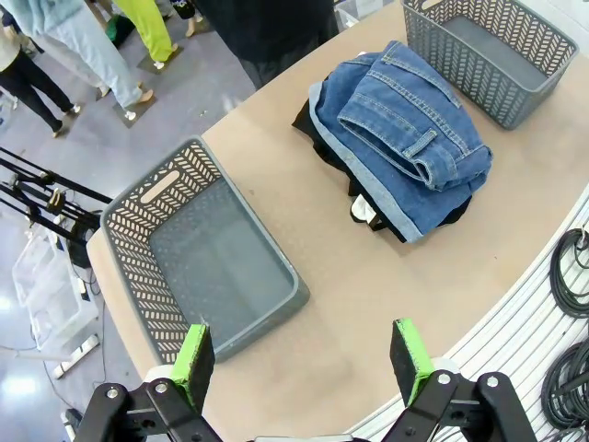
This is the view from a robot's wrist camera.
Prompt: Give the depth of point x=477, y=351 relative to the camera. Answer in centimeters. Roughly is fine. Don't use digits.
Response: Fifty-two centimetres.

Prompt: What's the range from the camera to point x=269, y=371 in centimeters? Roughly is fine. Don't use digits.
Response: Forty-seven centimetres.

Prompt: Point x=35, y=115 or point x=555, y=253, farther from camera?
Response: Point x=35, y=115.

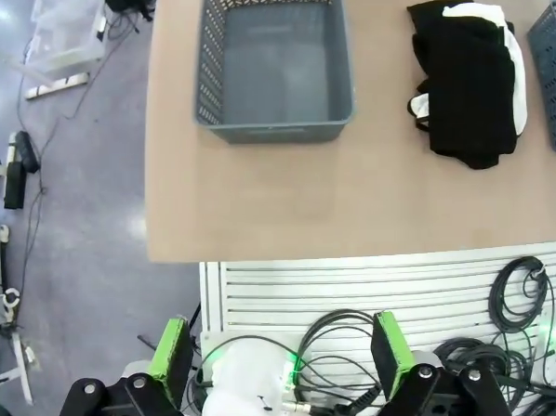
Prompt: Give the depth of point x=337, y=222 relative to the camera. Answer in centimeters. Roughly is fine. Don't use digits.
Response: Fifty-four centimetres.

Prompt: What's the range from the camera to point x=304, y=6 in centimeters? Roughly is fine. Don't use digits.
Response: Fifty-six centimetres.

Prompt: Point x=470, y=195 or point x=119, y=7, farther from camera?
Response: Point x=119, y=7.

